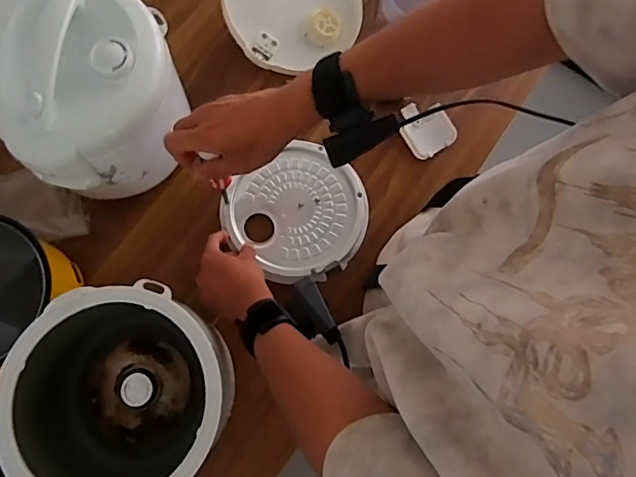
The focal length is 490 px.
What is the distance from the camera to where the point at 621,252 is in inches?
10.32

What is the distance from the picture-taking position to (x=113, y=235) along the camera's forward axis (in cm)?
66.1

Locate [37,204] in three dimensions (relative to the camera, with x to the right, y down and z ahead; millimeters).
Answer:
(-391, -48, 657)

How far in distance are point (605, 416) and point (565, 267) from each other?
93mm

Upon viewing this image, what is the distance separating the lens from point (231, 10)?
67.3 cm

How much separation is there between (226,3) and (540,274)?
0.581 metres

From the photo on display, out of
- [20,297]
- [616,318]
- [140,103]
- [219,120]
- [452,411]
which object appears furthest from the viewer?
[20,297]

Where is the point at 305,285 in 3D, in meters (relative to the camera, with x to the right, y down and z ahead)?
(-0.015, 0.050, 0.531)

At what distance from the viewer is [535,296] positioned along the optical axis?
27.1 cm

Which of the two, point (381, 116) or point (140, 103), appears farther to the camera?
point (140, 103)

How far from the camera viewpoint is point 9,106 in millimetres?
476

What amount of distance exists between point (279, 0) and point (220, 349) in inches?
19.77

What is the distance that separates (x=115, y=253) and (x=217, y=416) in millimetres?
298

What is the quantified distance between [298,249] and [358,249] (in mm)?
86

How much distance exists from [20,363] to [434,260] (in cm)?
39.4

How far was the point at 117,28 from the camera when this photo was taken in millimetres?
480

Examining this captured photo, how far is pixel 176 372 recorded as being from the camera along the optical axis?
554 millimetres

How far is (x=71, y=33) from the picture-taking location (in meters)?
0.472

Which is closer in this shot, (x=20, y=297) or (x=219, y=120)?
(x=219, y=120)

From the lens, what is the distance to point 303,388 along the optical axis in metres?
0.422

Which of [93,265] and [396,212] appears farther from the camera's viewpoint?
[396,212]

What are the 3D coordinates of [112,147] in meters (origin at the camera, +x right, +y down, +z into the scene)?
(-0.222, -0.099, 0.510)

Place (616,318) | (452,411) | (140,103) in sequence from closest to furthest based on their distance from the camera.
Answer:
(616,318)
(452,411)
(140,103)
